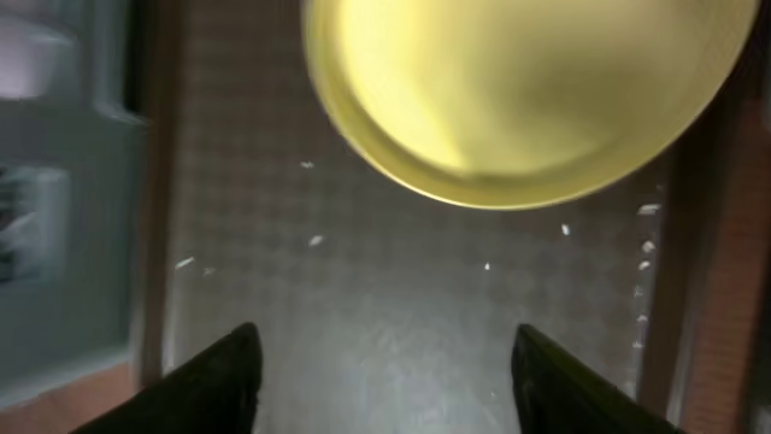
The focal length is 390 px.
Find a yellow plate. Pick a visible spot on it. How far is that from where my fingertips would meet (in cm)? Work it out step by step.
Where the fingertips would meet: pixel (381, 359), depth: about 9.5 cm
Yellow plate: pixel (504, 100), depth: about 18.8 cm
Forward = object depth - fingertip depth = 18.8 - 9.5 = 9.3 cm
Right of the fingertips: about 5.9 cm
Down from the fingertips: about -9.0 cm
Total distance = sqrt(forward^2 + right^2 + down^2) = sqrt(9.3^2 + 5.9^2 + (-9.0)^2) = 14.2 cm
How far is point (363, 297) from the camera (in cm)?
21.7
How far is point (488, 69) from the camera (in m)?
0.190
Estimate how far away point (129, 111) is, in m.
0.237
